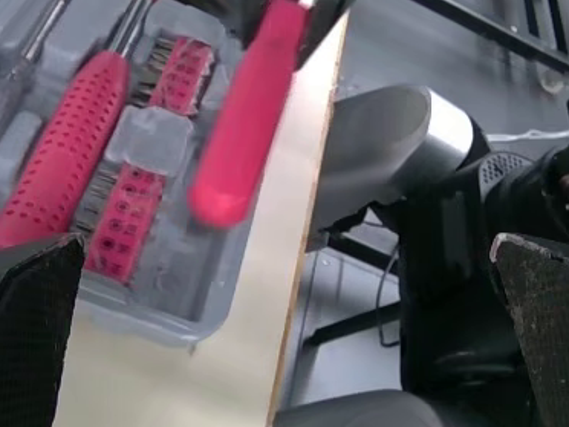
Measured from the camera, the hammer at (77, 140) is 213 millimetres away.
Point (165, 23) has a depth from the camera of 265 millimetres.
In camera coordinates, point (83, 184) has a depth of 209 millimetres.
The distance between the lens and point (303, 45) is 214 millimetres.
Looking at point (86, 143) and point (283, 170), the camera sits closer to point (86, 143).
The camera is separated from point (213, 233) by 226 millimetres.
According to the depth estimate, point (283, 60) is 211 millimetres from the camera.
